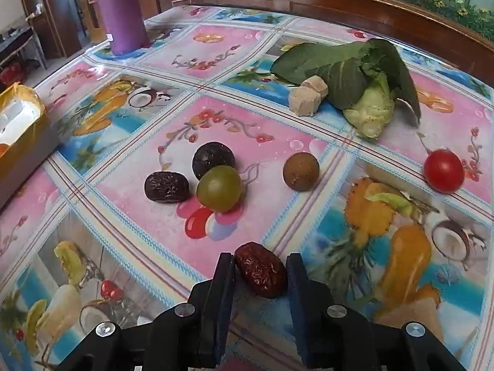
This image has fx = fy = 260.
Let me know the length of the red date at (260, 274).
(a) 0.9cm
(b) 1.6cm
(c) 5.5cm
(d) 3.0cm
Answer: d
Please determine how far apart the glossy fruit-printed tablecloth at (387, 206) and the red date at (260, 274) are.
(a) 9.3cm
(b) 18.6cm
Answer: a
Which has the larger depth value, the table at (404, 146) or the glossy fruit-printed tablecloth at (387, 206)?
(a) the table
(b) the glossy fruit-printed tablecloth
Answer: a
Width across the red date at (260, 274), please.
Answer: 2.0cm
